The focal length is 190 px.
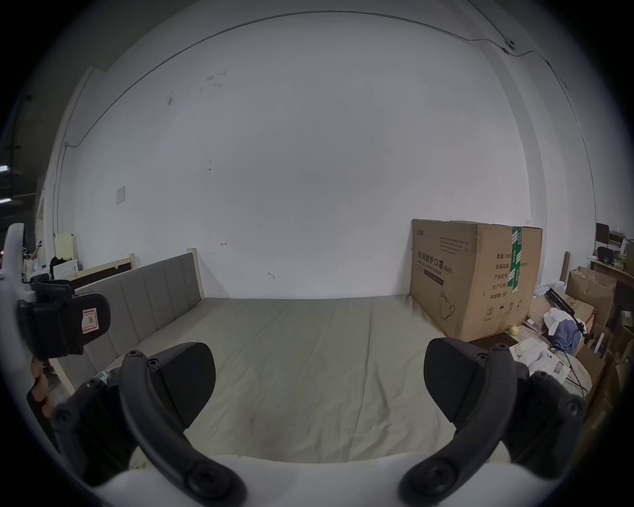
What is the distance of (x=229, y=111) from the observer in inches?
39.70

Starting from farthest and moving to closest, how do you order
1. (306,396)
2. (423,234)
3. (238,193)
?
1. (238,193)
2. (423,234)
3. (306,396)

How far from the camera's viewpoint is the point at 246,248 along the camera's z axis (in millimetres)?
1184

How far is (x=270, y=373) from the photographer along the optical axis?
1.796 ft

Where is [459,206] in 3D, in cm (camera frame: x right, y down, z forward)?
(100.1, -33.1, 104.6)

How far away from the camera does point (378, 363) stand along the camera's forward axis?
0.573 meters

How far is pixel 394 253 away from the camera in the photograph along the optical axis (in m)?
1.137

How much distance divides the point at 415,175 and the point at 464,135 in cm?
62.0

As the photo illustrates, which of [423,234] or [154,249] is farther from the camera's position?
[154,249]

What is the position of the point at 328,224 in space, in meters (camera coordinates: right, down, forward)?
(0.068, -0.177, 1.132)

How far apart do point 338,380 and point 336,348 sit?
0.174 m

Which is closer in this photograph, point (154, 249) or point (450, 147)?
point (450, 147)

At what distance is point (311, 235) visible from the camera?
1.148m

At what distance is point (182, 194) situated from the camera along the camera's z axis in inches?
44.59

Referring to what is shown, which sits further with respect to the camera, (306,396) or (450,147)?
(450,147)

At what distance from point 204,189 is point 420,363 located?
5.087ft

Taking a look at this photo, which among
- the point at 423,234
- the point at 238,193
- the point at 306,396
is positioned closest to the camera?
the point at 306,396

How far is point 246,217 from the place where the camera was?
3.762 feet

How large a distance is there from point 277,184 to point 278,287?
2.188 feet

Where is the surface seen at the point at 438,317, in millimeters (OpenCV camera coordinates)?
(593, 311, 764)

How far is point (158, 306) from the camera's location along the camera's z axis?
2.548 feet

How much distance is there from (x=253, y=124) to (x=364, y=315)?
1384mm

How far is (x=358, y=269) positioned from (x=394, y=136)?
905mm
